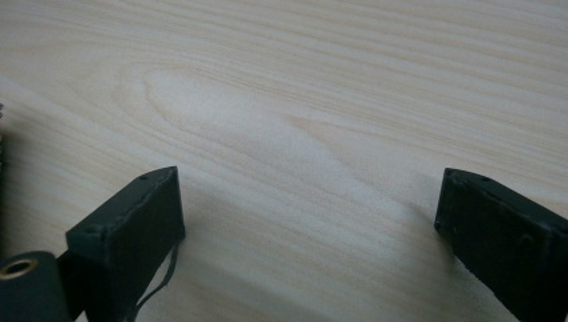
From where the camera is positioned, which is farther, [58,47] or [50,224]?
[58,47]

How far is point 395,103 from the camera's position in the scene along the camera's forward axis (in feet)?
0.411

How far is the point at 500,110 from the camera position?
0.406 feet

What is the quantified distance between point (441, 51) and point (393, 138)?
0.195ft

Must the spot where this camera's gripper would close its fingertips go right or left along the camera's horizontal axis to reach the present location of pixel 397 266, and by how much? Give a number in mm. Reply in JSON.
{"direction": "right", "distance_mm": 28}

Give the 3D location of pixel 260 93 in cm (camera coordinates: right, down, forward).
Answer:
(-1.0, -3.0, 12.8)

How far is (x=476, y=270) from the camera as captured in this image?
0.074 m

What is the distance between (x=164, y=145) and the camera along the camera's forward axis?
4.56 inches

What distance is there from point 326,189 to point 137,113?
0.085 m

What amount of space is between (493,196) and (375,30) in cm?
10.9

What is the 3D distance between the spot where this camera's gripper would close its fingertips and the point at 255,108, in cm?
3.8

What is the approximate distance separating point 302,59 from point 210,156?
2.52 inches

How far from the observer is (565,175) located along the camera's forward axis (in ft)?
0.359

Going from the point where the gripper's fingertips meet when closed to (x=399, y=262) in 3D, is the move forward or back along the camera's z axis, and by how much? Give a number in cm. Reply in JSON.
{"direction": "back", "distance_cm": 1.7}

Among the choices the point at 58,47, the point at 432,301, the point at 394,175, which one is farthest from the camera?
the point at 58,47

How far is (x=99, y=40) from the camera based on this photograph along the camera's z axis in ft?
0.473

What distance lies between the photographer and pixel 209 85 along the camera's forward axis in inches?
5.13

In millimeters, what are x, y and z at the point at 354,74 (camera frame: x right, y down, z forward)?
(32, -40, 133)

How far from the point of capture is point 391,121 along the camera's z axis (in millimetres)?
121

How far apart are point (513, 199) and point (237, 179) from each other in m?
0.082

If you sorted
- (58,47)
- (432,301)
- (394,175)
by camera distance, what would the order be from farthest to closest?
(58,47) → (394,175) → (432,301)

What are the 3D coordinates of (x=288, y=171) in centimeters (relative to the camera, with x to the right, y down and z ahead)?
(0.2, 0.4, 11.0)

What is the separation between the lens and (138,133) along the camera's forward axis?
118 mm

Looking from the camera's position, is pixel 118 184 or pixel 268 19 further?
pixel 268 19

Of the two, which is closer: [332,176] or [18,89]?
[332,176]

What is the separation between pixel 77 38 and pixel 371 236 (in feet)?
0.546

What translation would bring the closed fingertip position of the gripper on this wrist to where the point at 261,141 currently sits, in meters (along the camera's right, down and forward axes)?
(-0.017, -0.014, 0.004)
